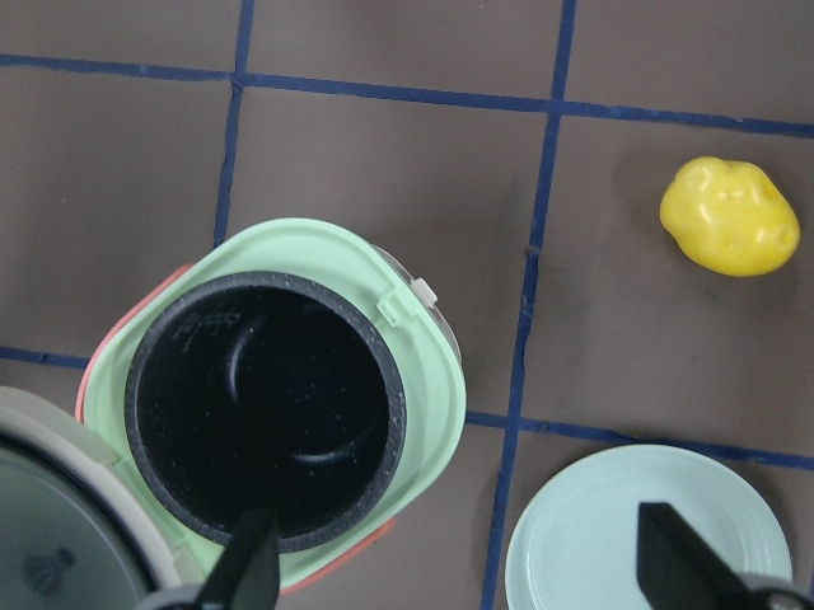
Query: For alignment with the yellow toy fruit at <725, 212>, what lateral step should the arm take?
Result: 19.2 centimetres to the right.
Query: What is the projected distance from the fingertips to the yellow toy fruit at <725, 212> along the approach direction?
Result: 22.9 centimetres.
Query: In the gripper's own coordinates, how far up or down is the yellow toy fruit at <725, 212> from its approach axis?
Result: 9.7 centimetres up.
